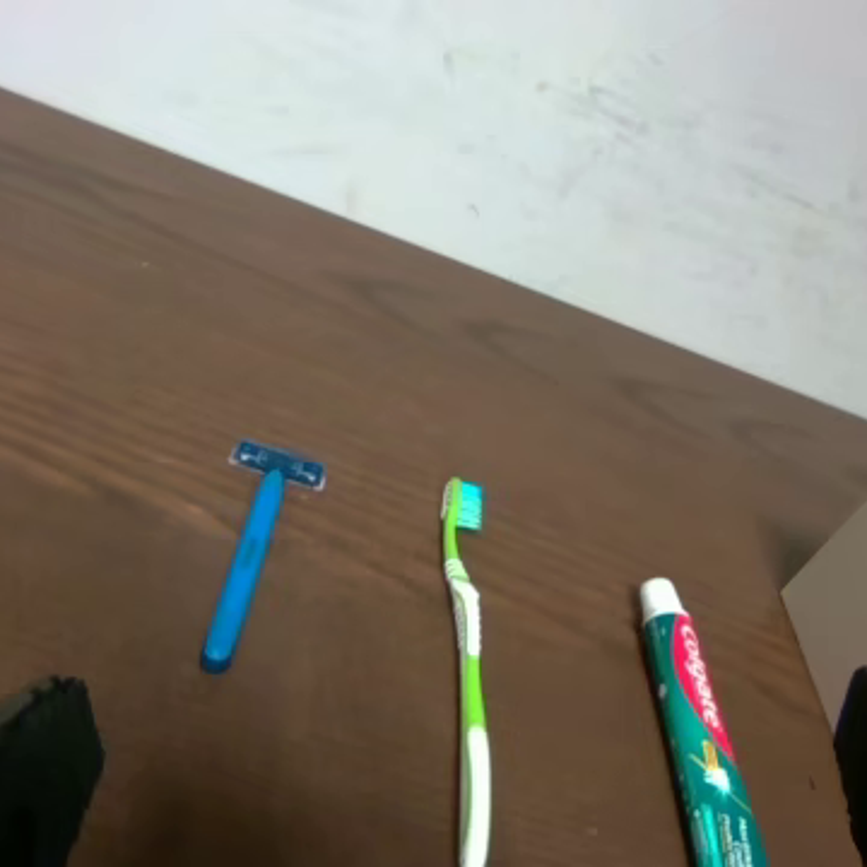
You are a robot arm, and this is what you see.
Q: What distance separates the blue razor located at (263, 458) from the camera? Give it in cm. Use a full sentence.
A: From where the picture was taken, the blue razor located at (263, 458) is about 36 cm away.
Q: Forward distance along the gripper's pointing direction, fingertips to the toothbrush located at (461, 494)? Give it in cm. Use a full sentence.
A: The approach-axis offset between the TCP and the toothbrush located at (461, 494) is 26 cm.
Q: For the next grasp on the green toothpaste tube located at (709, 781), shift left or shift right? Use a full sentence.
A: Relative to the end effector, the green toothpaste tube located at (709, 781) falls on the right.
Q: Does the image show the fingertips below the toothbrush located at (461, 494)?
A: Yes.
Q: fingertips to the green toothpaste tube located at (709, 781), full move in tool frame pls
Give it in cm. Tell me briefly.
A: Move 10 cm right, 17 cm down and 13 cm forward.
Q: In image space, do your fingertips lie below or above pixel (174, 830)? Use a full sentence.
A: In the picture, the fingertips are above pixel (174, 830).
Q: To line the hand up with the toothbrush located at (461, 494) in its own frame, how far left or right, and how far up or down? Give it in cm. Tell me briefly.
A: It's 1 cm right and 12 cm down.
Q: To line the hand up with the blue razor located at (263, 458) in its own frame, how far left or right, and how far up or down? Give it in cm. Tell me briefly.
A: You'd move 8 cm left and 10 cm down.
